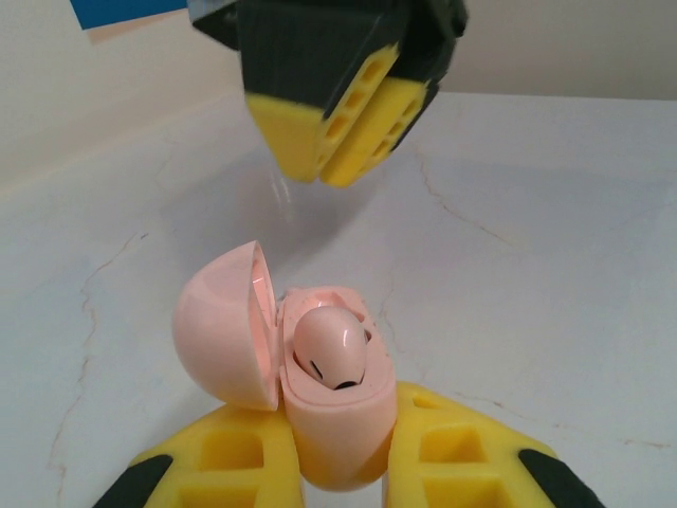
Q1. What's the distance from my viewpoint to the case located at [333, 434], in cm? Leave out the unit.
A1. 6.6

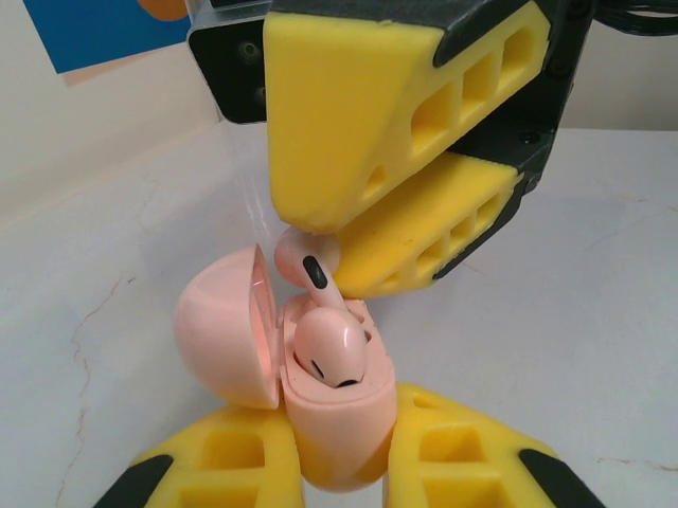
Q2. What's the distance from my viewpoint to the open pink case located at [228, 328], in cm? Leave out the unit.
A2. 6.4

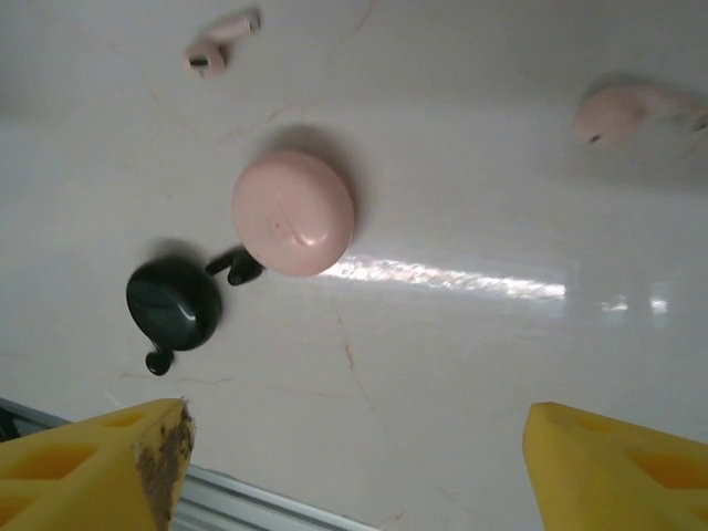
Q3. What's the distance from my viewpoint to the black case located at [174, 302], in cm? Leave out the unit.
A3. 20.4

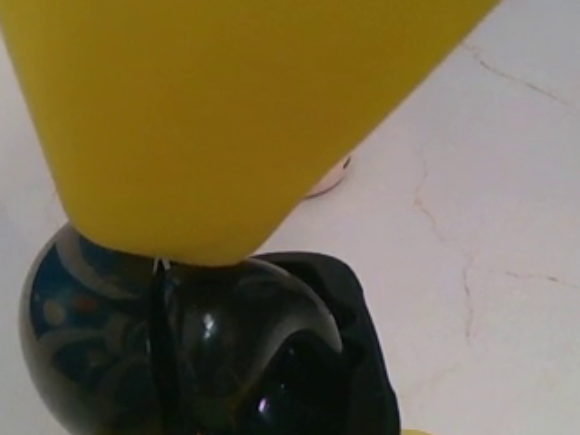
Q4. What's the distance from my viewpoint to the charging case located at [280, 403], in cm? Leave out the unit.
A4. 7.1

